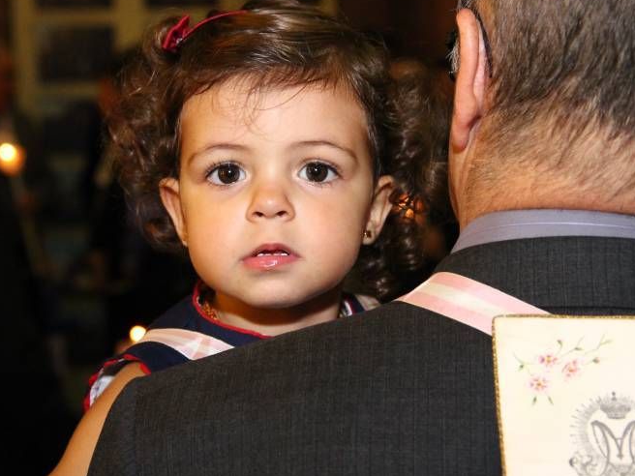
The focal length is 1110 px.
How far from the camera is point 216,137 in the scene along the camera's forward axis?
1798 mm

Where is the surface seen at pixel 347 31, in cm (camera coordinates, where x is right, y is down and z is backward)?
(5, -36, -196)

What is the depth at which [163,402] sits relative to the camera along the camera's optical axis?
1.27m

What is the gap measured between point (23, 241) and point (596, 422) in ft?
12.6

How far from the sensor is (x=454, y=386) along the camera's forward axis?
1198 millimetres

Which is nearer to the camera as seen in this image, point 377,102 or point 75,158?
point 377,102

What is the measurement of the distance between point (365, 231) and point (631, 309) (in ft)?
2.51

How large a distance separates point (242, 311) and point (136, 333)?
0.55m

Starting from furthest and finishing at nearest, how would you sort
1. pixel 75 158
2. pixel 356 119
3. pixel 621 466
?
1. pixel 75 158
2. pixel 356 119
3. pixel 621 466

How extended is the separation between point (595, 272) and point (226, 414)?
0.44 m

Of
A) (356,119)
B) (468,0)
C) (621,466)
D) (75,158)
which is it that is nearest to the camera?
(621,466)

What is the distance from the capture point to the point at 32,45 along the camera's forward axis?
307 inches

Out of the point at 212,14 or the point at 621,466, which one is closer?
the point at 621,466

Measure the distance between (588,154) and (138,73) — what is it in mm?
1093

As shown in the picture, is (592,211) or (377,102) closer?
(592,211)

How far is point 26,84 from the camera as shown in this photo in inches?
310

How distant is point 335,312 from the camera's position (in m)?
2.00

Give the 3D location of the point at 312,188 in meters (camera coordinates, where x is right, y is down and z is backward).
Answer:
(-0.01, -0.08, -1.78)

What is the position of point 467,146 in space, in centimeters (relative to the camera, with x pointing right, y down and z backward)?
(19, -11, -139)

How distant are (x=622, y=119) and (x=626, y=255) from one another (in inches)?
6.0

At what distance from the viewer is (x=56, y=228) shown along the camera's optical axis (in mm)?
7914

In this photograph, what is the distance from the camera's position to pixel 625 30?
4.03 feet

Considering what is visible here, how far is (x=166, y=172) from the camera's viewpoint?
2.05 metres
